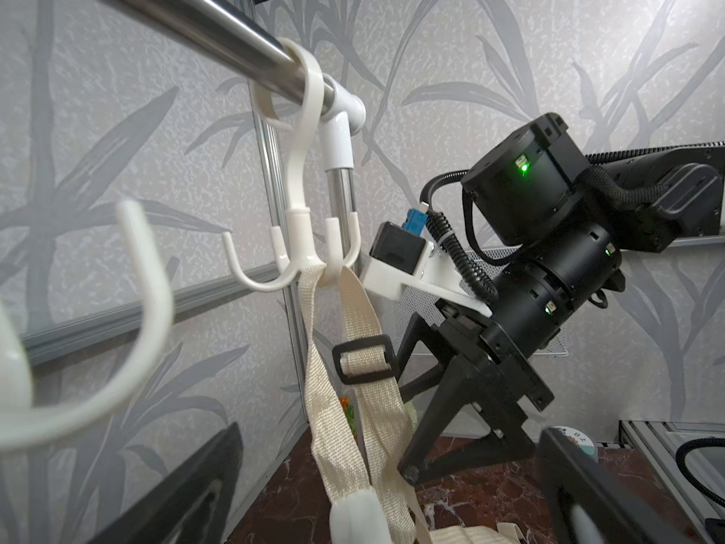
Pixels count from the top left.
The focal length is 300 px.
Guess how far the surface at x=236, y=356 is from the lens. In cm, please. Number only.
64.3

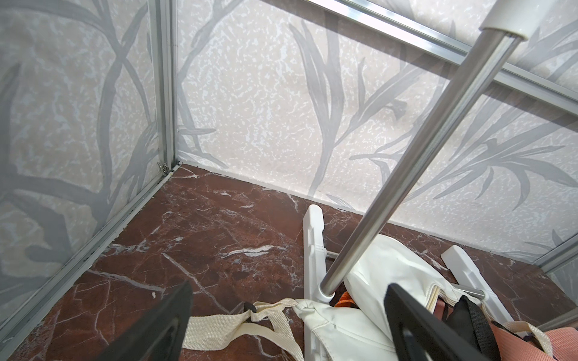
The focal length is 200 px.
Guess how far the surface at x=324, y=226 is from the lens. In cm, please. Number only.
48.9

